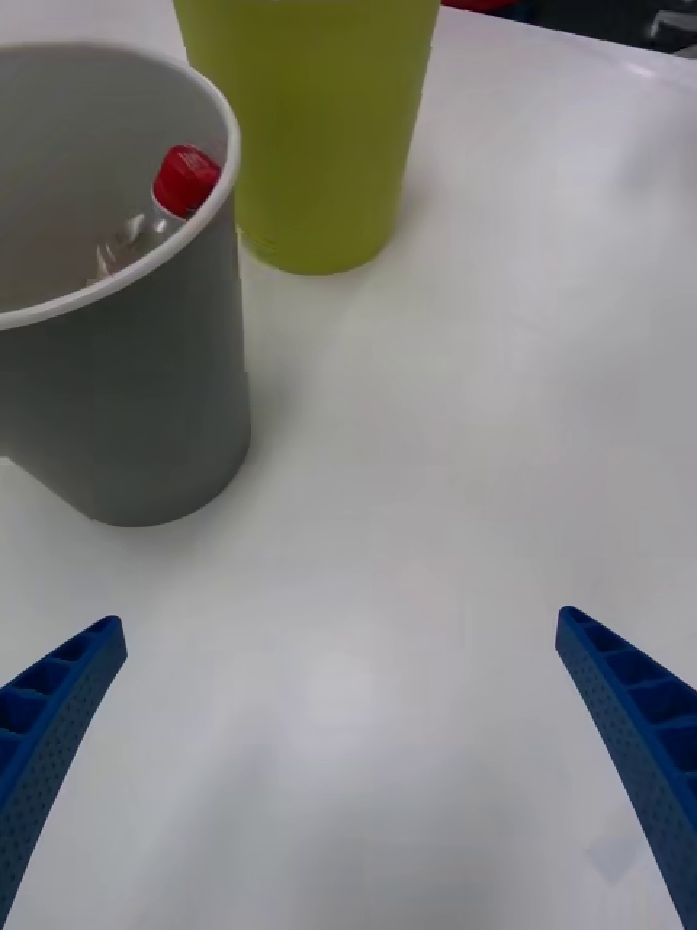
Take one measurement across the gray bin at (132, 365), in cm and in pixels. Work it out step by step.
Real size ≈ 28.1 cm
Edge pixels: (125, 50), (125, 526)
Size in pixels = 526 - 50 = 476 px
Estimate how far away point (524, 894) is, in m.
0.305
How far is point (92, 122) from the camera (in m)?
0.324
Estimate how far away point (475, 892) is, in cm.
30.5
